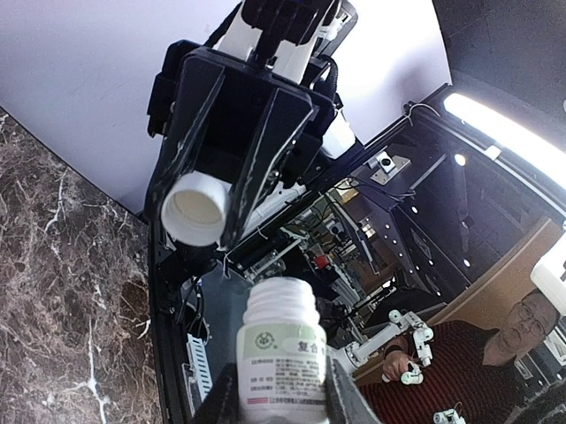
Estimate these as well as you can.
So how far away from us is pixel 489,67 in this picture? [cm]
224.9
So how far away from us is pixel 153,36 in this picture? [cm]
50.0
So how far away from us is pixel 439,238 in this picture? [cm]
484.8
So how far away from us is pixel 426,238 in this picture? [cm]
521.2
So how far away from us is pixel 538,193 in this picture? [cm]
45.0
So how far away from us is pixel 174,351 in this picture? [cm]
46.7
